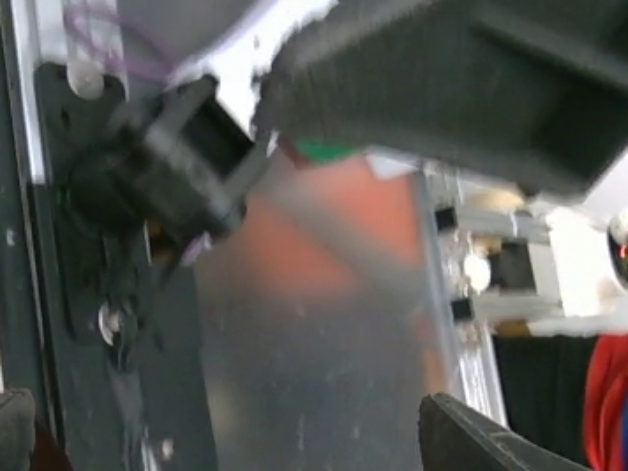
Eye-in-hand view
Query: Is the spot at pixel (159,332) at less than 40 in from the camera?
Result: Yes.
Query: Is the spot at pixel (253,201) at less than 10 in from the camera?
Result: No.
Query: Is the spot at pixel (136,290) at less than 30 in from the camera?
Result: Yes.
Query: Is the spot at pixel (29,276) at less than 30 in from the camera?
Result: Yes.
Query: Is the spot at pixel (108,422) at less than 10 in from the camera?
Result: No.
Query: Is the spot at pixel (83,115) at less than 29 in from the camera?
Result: Yes.
